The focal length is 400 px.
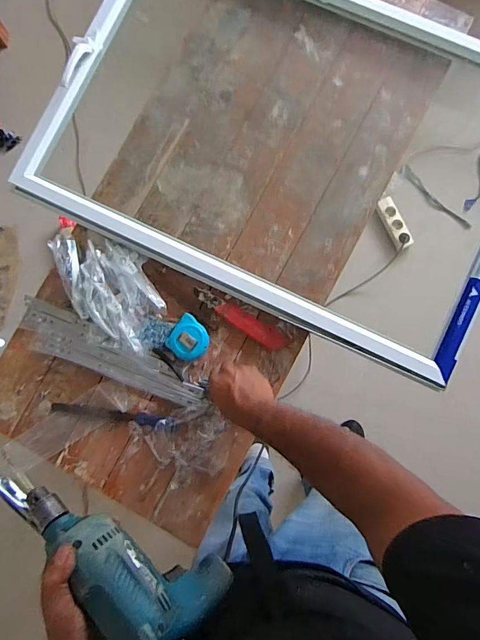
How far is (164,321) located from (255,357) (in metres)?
0.174

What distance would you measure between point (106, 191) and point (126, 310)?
22.9 cm

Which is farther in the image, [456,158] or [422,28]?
[456,158]

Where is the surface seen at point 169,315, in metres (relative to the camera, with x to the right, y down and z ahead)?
(-0.130, -0.008, 0.723)

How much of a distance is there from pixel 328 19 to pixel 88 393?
822 millimetres

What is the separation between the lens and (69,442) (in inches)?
26.99

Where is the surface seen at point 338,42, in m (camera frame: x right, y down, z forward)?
(0.182, -0.515, 0.739)

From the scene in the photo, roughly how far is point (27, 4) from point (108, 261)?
1.568m

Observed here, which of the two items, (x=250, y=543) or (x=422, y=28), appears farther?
(x=422, y=28)

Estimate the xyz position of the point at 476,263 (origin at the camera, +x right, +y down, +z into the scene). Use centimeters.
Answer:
(40.1, -9.6, 68.7)

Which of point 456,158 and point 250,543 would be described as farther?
point 456,158

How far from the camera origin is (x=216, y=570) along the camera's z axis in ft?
1.634

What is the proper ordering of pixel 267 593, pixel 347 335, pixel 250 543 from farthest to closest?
pixel 347 335, pixel 250 543, pixel 267 593

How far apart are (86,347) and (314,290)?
0.417 m

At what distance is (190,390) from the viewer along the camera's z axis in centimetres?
68.4

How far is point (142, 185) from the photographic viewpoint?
2.371ft

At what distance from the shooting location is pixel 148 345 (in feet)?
2.253

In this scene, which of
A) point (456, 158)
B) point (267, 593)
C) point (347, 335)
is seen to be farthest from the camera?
point (456, 158)

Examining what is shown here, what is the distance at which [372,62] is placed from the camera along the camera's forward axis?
743mm

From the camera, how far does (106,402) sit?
68.8 centimetres

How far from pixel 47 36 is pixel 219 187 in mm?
1557

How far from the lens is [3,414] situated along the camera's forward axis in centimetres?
68.8

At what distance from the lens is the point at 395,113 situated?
0.731 meters
